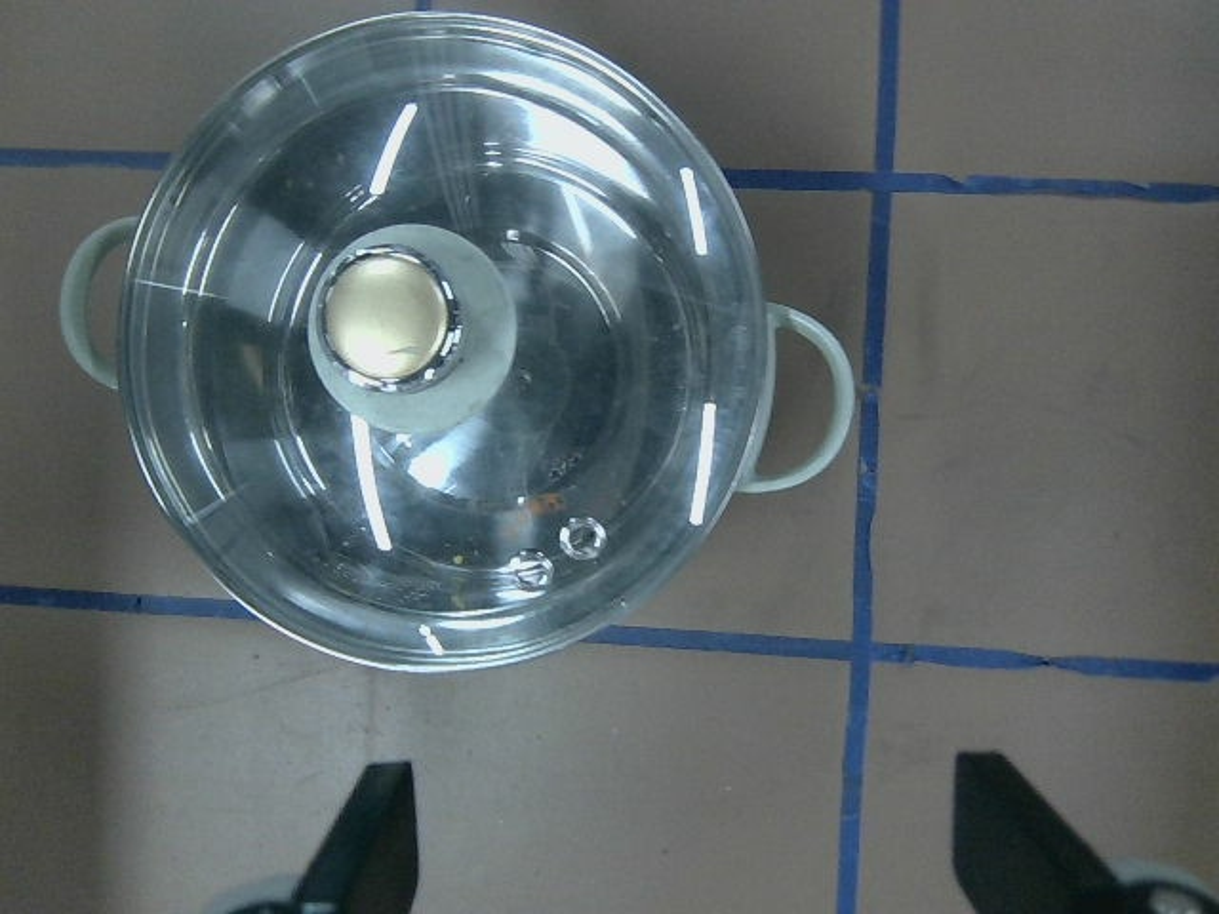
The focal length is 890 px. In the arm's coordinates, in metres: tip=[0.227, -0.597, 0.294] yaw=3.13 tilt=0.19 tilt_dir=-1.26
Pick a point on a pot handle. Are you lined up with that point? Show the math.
Pot handle: at (785, 318)
Going straight down, the gripper lands at: (675, 606)
Gap right in the image ≈ 0.045 m
Gap up in the image ≈ 0.122 m
Image right, in the arm's axes = (cos(yaw), sin(yaw)) = (cos(3.13), sin(3.13)) = (-1.000, 0.012)
Image up, in the arm's axes = (-sin(yaw), cos(yaw)) = (-0.012, -1.000)
Move = gap right × image right + gap up × image up = 0.045 × (-1.000, 0.012) + 0.122 × (-0.012, -1.000) = (-0.046, -0.121) m
Goal = tip + move = (0.227, -0.597) + (-0.046, -0.121) = (0.181, -0.718) m
Distance to move = √((-0.046)² + (-0.121)²) = 0.129 m
Lined up (within 0.02 m)? 0.129 ≥ 0.02, so no
